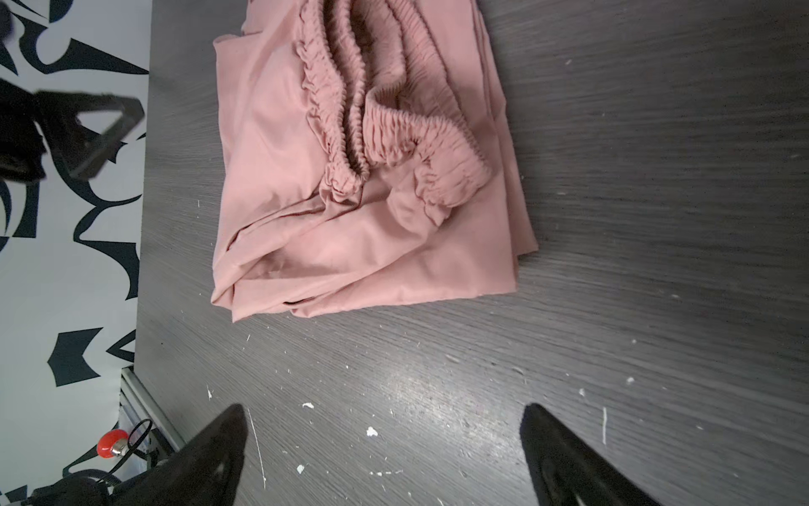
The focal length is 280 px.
Q: fingertip offset to the pink cloth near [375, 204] in gripper frame? Don't use digits.
A: one centimetre left, four centimetres up and ten centimetres forward
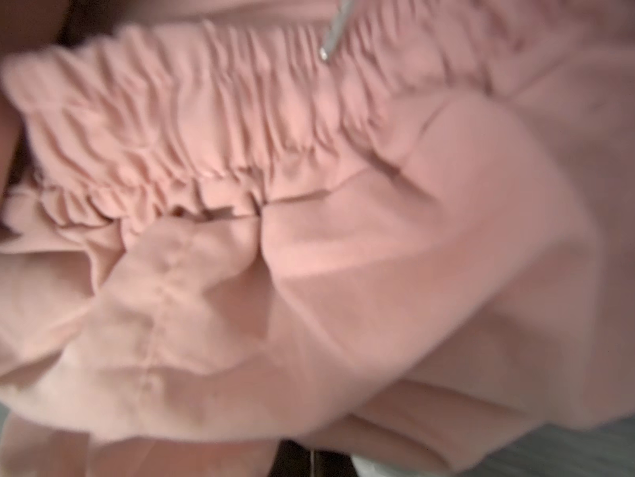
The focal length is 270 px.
Q: fingertip offset to the white drawstring near [333, 35] in gripper frame? Don't use digits.
A: one centimetre right, ten centimetres up and two centimetres forward
